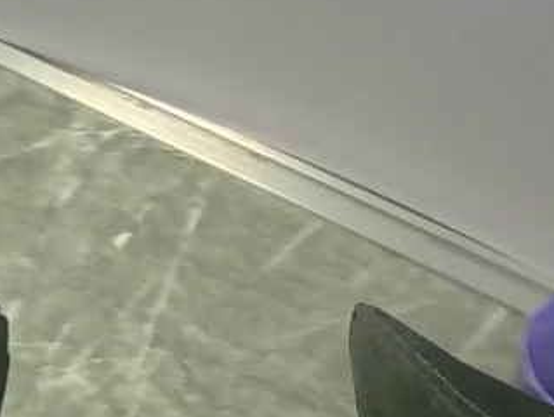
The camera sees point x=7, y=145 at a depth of fifty-three centimetres.
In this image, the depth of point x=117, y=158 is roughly fifty-four centimetres.
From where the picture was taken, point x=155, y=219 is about fifty-two centimetres away.
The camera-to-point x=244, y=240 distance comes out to fifty-two centimetres.
